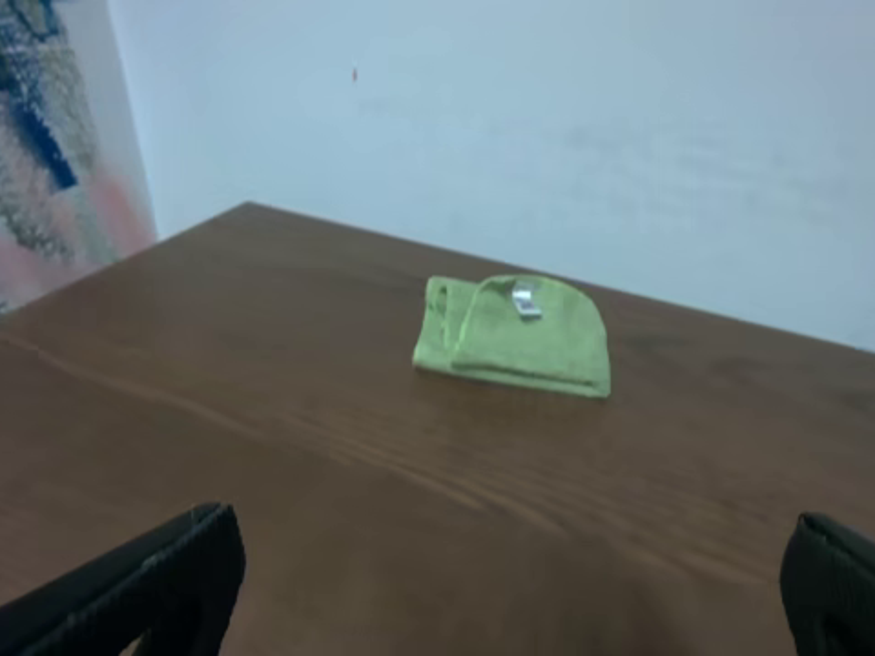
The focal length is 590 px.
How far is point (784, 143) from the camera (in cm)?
57.5
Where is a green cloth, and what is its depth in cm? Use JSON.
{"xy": [491, 345], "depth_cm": 49.1}
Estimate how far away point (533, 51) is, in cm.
60.6
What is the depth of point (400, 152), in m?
0.702
